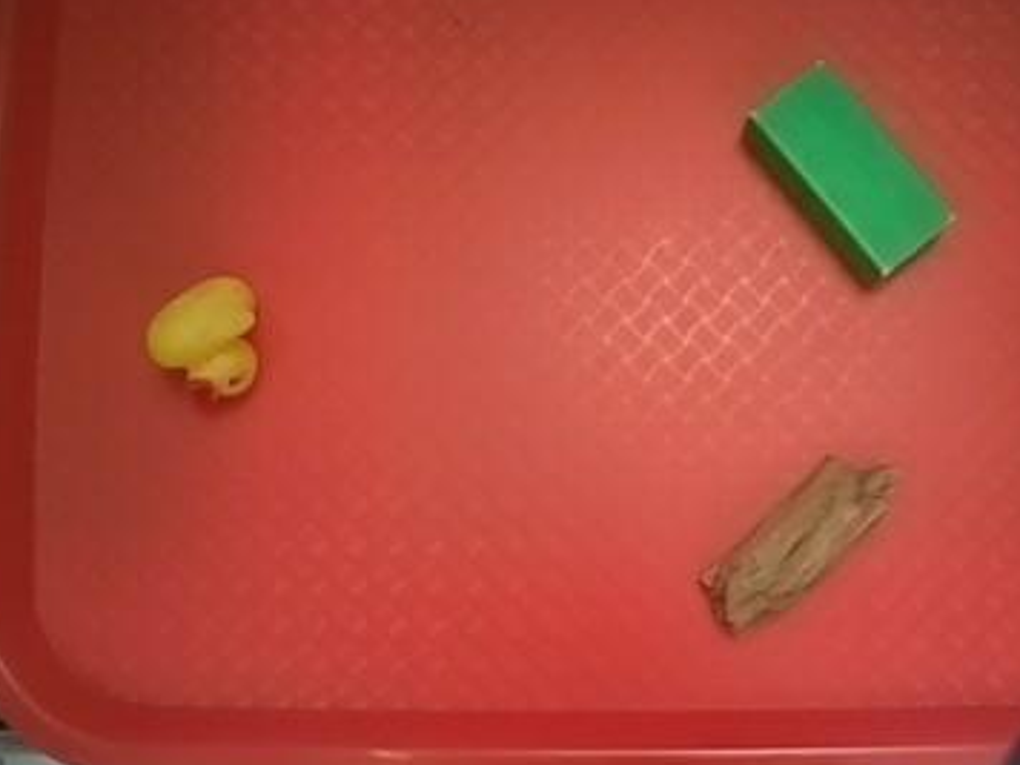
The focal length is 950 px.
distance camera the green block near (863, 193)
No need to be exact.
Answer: about 12 inches
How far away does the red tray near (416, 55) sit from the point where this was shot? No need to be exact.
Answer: about 12 inches
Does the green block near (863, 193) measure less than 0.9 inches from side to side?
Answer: no
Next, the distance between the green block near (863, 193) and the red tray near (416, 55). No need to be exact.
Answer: about 6 inches
